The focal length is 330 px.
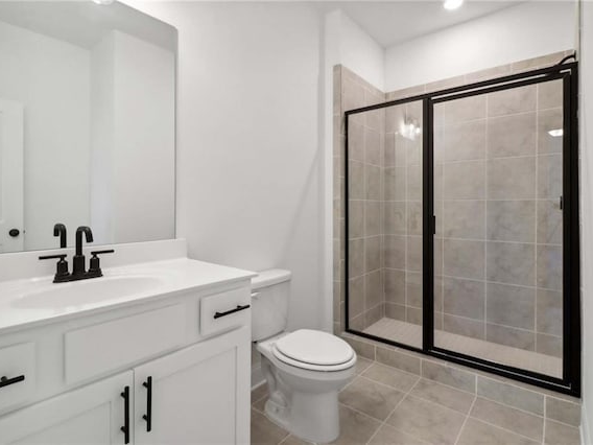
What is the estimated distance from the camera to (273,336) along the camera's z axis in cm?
181

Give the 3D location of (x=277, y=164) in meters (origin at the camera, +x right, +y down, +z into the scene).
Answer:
(-0.12, -0.37, 2.10)

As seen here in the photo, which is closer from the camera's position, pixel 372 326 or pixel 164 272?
pixel 164 272

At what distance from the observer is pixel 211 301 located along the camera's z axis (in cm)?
113

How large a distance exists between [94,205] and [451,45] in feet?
9.05

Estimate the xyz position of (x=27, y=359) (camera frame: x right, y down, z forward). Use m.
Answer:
(-0.61, 0.31, 0.78)

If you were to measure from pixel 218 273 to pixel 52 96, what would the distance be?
35.1 inches

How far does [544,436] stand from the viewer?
1535mm

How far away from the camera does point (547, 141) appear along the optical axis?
2151mm

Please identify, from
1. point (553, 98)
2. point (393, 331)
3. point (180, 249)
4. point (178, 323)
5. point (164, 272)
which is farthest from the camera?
point (393, 331)

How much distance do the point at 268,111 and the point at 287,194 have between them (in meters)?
0.53

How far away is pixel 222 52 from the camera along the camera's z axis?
5.83ft

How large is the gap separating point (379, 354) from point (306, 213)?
3.62 feet

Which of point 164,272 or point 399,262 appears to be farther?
point 399,262

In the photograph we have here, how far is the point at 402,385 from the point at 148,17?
2.35 meters

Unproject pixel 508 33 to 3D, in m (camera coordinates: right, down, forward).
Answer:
(1.56, -1.38, 2.36)

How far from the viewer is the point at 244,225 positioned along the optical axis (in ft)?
6.27

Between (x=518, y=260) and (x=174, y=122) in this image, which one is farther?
(x=518, y=260)

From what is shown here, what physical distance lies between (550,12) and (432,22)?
77 centimetres

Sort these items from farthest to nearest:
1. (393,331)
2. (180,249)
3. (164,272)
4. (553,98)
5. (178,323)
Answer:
(393,331)
(553,98)
(180,249)
(164,272)
(178,323)

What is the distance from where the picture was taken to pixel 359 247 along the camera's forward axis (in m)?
2.59

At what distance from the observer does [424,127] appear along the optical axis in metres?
2.17

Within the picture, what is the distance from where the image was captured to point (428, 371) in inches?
81.0
